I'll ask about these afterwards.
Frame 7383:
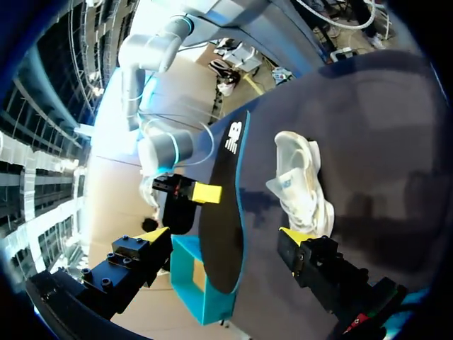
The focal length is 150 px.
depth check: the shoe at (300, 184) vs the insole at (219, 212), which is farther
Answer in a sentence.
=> The shoe, it's more distant.
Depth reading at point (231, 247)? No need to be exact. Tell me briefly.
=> 152mm.
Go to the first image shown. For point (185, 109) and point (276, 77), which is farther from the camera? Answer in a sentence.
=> Point (185, 109) is the farther one.
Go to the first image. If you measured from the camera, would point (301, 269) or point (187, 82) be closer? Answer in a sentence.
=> It looks like point (301, 269) is nearer.
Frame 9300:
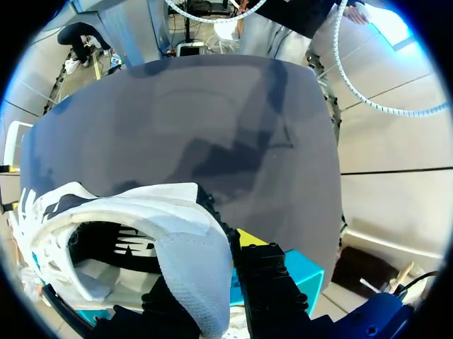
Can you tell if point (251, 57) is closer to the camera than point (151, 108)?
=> no
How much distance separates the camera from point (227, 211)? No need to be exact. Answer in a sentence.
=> It's 359mm away.
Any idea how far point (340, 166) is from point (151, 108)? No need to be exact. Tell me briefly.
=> Estimated: 1508mm.
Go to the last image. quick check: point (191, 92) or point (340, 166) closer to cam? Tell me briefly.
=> Going with point (191, 92).
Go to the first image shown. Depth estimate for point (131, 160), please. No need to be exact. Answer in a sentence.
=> The depth is 1928mm.
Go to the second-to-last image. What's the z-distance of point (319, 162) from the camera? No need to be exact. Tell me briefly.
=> Somewhere near 317mm.
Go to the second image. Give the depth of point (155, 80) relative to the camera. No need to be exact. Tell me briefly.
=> Around 341mm.
